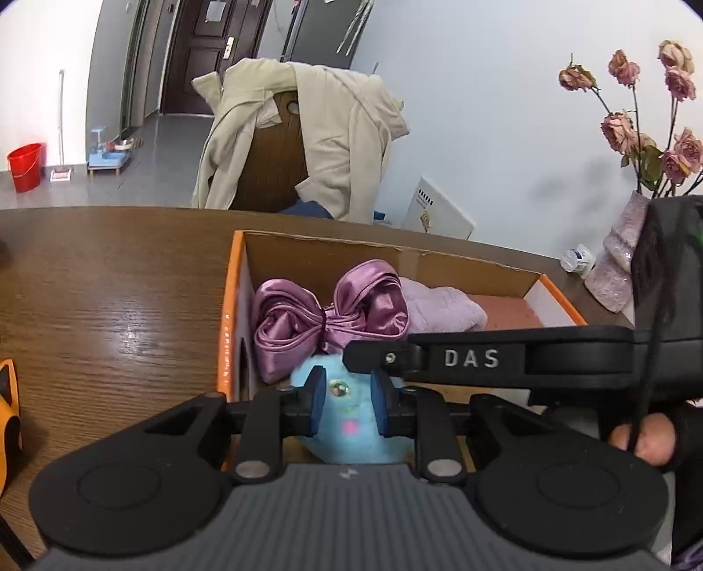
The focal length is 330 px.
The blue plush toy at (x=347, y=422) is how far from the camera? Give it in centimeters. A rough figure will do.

14 centimeters

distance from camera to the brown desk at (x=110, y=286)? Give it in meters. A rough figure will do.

0.23 meters

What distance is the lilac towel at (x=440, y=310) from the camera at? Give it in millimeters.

262 millimeters

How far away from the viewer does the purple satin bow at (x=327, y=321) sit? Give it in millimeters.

232 millimeters

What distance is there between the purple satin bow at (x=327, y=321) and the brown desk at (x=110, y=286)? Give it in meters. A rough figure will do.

0.19 meters

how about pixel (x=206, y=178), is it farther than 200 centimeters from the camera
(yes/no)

No

